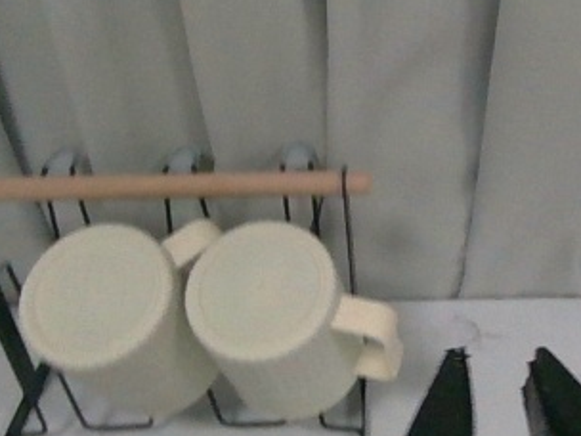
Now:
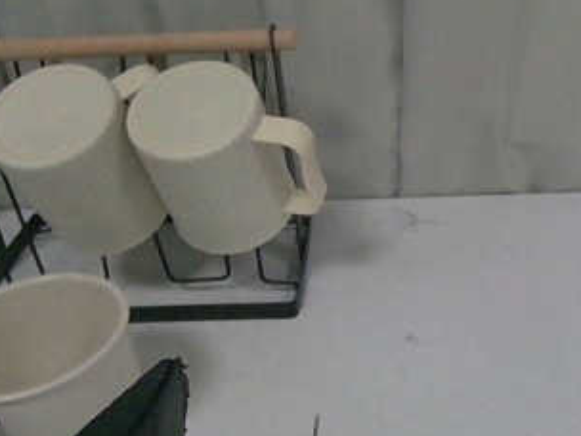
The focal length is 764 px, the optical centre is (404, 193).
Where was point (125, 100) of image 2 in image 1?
[180, 270]
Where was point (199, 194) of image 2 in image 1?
[267, 381]
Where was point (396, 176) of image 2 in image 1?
[458, 281]
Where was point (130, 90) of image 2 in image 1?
[186, 257]
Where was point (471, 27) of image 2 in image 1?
[558, 148]
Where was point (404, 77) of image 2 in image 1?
[478, 194]
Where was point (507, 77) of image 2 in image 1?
out of view
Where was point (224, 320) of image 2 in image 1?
out of view
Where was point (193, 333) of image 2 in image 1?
out of view
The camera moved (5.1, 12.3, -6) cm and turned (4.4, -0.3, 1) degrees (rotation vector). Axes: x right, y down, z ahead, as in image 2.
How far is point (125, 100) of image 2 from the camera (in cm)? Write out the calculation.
Match in image 1: (180, 270)
Lens distortion: small
Without the rotation = (180, 270) rotated by (-4.4, 0.3, -1) degrees = (184, 334)
Disparity in y = 334 − 100 = 234 px
Pixels from centre = 334 − 193 = 141 px
Depth = (focal length × move down − pixels from centre × move ahead) / disparity = (764 × 12.3 − 141 × (-6)) / 234 = (9397.2 − (-846)) / 234 = 10243.2 / 234 = 43.8 cm
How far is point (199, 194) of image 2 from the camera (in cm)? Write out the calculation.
Match in image 1: (267, 381)
Lens distortion: small
Without the rotation = (267, 381) rotated by (-4.4, 0.3, -1) degrees = (272, 447)
Disparity in y = 447 − 194 = 253 px
Pixels from centre = 447 − 193 = 254 px
Depth = (focal length × move down − pixels from centre × move ahead) / disparity = (764 × 12.3 − 254 × (-6)) / 253 = (9397.2 − (-1524)) / 253 = 10921.2 / 253 = 43.2 cm
